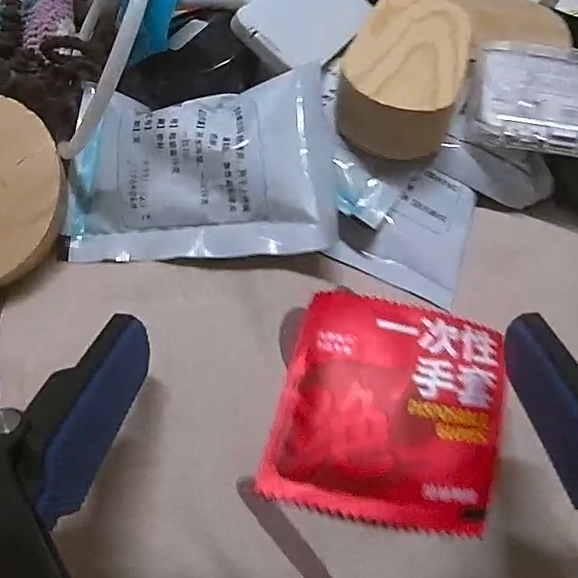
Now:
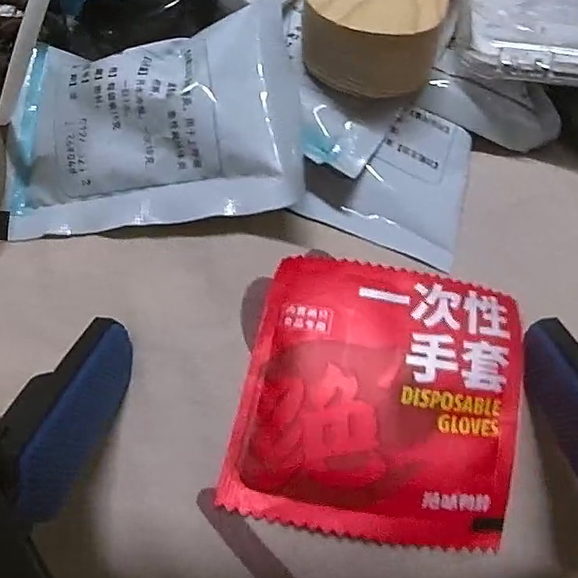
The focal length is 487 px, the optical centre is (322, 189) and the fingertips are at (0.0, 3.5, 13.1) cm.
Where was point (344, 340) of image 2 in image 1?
[364, 361]
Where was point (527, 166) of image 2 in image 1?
[521, 221]
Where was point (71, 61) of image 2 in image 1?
[134, 107]
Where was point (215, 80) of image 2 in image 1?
[264, 137]
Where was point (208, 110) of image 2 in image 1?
[258, 163]
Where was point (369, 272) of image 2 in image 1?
[386, 307]
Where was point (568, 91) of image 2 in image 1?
[561, 159]
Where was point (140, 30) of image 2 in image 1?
[194, 82]
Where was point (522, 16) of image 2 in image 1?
[525, 91]
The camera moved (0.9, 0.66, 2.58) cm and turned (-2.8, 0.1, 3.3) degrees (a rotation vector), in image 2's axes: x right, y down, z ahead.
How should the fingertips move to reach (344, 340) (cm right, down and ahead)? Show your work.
In image 1: (364, 361)
Lens distortion: too large to triangulate
Depth by eye ≈ 10.4 cm
Right of the camera = (x - centre x) * depth / focal length = (344 - 322) * 10.4 / 487 = 0.5 cm
Down from the camera = (y - centre y) * depth / focal length = (340 - 189) * 10.4 / 487 = 3.2 cm
From the fingertips = (right, down, depth) - fingertips = (0.5, 3.2, 10.4) - (0.0, 3.5, 13.1) = (0.5, -0.3, -2.7) cm
Between the fingers? maybe
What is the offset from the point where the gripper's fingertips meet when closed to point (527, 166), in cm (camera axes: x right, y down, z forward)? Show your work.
In image 1: (521, 221)
Lens distortion: too large to triangulate
Depth by eye ≈ 15.4 cm
Right of the camera ≈ 6.9 cm
Down from the camera ≈ -0.8 cm
From the fingertips = (right, down, depth) - fingertips = (6.9, -0.8, 15.4) - (0.0, 3.5, 13.1) = (6.9, -4.3, 2.3) cm
Between the fingers? no
